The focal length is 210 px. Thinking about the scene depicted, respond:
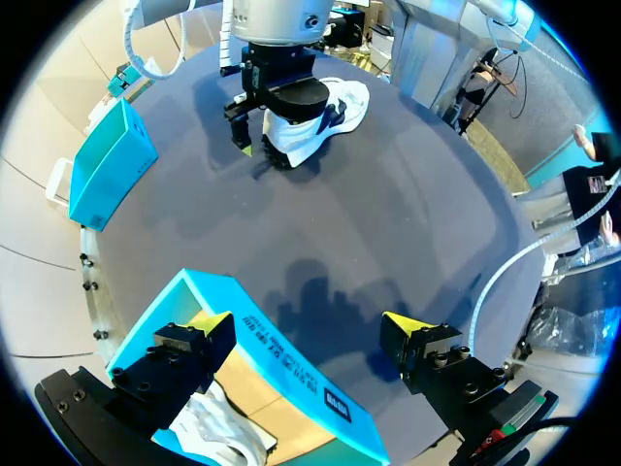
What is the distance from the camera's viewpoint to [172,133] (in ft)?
1.440

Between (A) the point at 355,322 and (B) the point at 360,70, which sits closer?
(A) the point at 355,322

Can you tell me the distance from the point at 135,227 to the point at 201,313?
0.292 m

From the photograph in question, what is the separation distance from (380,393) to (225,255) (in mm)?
378

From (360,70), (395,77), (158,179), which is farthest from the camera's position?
(395,77)

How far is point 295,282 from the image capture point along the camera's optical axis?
1.081ft

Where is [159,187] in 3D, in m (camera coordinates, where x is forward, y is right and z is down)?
(0.393, -0.364, -0.121)

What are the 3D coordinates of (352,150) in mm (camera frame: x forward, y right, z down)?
(387, 89, -177)

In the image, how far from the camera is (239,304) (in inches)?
10.44

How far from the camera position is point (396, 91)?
17.32 inches

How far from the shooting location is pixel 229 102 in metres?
0.451

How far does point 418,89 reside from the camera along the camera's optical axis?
24.07 inches

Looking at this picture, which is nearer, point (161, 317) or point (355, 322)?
point (161, 317)

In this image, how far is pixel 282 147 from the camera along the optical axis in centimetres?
32.8

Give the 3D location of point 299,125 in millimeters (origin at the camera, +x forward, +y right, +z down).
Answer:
(308, -16, -187)

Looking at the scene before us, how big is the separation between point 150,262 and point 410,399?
601mm

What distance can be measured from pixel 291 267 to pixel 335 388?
0.221 metres

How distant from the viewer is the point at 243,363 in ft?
0.960

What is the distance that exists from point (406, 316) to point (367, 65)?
242.3 cm

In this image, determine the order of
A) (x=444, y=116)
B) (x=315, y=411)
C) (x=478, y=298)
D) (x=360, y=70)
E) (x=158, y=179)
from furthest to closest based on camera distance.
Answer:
(x=444, y=116)
(x=360, y=70)
(x=158, y=179)
(x=478, y=298)
(x=315, y=411)

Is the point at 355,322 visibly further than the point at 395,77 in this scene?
No

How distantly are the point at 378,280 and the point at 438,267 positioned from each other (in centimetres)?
12.3

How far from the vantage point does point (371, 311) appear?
0.312m
